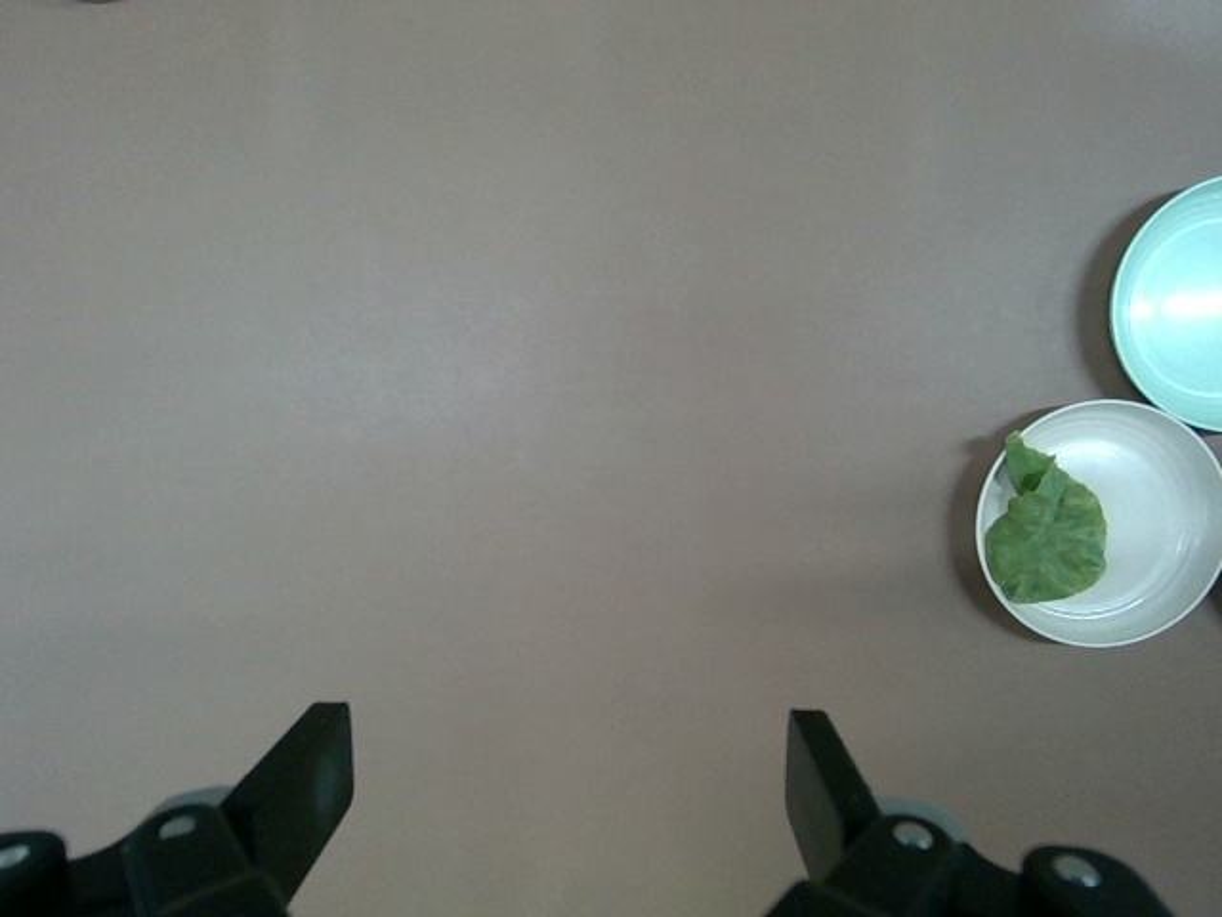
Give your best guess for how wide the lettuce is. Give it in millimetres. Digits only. 84
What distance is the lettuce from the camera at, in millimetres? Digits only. 589
